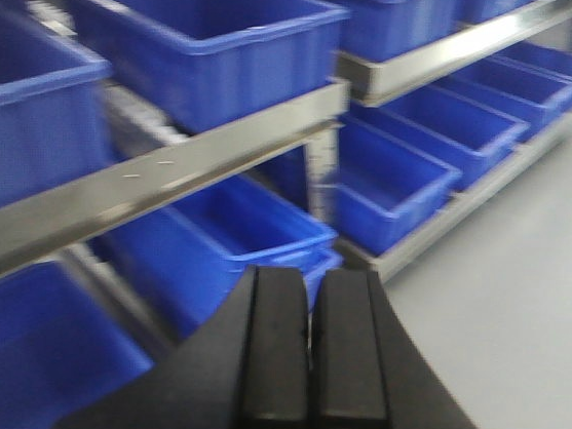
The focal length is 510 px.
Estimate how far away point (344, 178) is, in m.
1.764
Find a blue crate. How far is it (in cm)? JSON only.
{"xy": [217, 45], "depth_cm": 76.6}
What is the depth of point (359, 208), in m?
1.393
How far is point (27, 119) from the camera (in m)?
0.592
